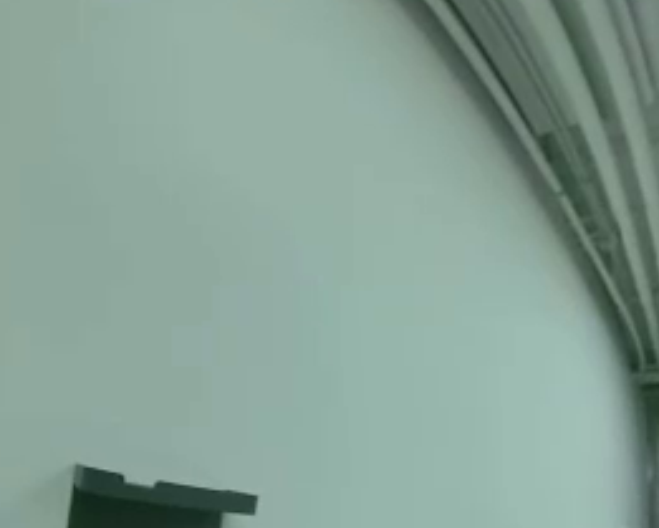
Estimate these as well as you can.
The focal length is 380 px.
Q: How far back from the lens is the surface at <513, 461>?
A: about 0.905m
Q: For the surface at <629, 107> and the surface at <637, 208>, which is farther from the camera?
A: the surface at <637, 208>
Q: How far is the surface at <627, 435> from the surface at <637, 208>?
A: about 2.000m
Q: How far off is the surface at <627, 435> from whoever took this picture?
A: about 2.226m
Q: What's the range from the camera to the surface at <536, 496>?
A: about 0.930m
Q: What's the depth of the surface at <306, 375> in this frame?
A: about 0.581m
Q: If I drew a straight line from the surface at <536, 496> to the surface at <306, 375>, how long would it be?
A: about 0.947m
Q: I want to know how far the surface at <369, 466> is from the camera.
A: about 0.583m
